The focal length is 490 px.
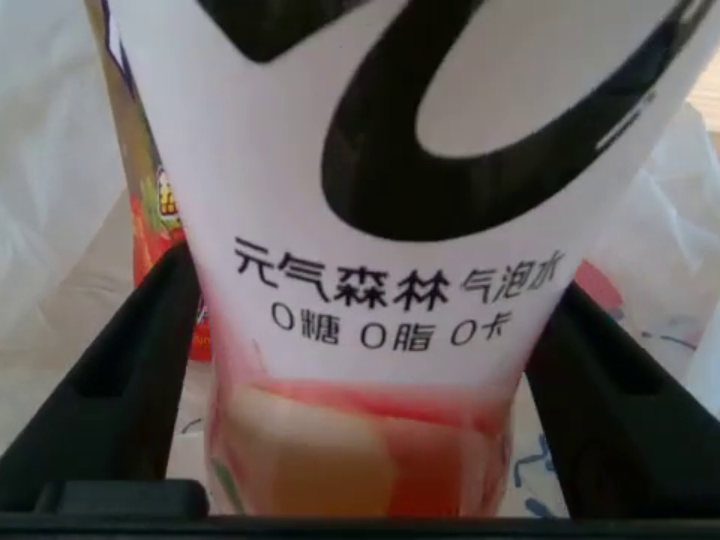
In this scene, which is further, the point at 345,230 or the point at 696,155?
the point at 696,155

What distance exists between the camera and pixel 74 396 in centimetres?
7.3

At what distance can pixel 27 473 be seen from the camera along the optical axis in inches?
2.42

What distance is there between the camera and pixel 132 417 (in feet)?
0.237

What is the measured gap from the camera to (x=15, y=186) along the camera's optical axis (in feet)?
0.444

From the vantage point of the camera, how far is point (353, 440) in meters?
0.075

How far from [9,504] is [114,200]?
133 millimetres

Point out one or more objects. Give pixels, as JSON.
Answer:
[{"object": "white-labelled bottle", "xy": [440, 225]}]

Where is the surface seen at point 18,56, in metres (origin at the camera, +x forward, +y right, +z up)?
(0.127, -0.094, 0.059)

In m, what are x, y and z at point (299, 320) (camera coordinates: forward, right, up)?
(0.062, -0.008, -0.006)

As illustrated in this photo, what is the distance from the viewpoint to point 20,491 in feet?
0.195

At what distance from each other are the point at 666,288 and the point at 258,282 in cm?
15.4

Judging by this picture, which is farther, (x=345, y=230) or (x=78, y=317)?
(x=78, y=317)

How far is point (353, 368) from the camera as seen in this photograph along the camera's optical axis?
0.066 meters

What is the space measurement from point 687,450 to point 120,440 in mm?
81

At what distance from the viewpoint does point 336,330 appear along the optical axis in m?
0.062

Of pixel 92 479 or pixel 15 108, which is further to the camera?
pixel 15 108
